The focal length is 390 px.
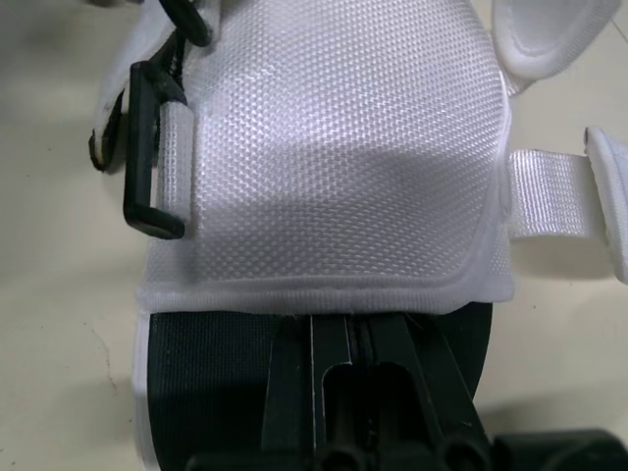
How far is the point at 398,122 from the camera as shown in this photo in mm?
79

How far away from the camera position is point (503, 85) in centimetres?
9.7

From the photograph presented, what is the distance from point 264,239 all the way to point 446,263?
3.7 centimetres

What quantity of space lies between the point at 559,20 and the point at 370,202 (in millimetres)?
62

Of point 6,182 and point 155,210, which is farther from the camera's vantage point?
point 6,182

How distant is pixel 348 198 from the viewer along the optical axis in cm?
7.4

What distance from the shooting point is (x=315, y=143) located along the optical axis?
0.074 meters

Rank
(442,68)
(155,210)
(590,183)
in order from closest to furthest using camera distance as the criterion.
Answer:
(155,210) → (442,68) → (590,183)

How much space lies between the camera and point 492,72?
94mm

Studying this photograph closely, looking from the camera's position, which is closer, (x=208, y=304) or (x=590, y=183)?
(x=208, y=304)

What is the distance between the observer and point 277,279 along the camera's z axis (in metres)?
0.070

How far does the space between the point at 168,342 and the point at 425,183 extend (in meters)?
0.067

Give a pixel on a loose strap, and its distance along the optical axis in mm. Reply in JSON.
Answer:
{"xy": [549, 206], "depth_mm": 105}

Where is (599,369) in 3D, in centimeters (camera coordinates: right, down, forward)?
(10.2, 4.8, 13.7)

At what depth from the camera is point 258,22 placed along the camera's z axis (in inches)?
3.05

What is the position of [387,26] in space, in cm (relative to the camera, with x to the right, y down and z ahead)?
(1.5, -4.5, 8.2)

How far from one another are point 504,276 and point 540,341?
0.182ft

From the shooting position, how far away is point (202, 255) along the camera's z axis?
0.074m
